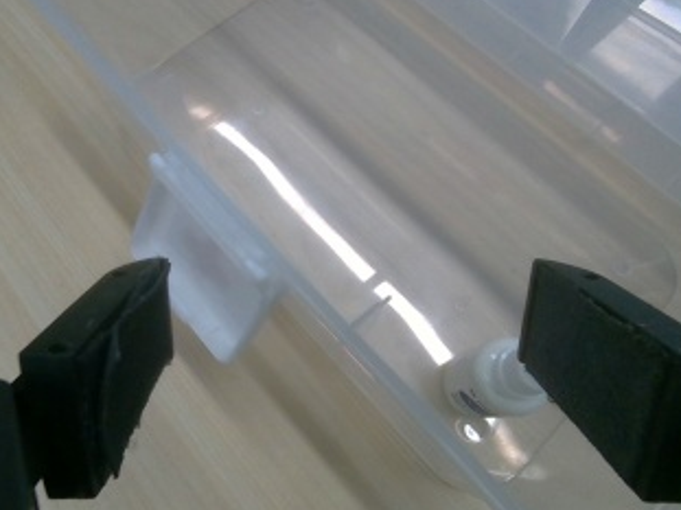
Estimate the distance between the camera and the spot at pixel (119, 125).
a) 39.1 cm
b) 27.7 cm

b

what depth is the spot at pixel (171, 454) at
a) 37.5 cm
b) 13.0 cm
c) 22.1 cm

c

Note to self: check how much farther the spot at pixel (388, 222) is from the camera than the spot at pixel (355, 458).
a) 5.9 cm
b) 4.1 cm

b

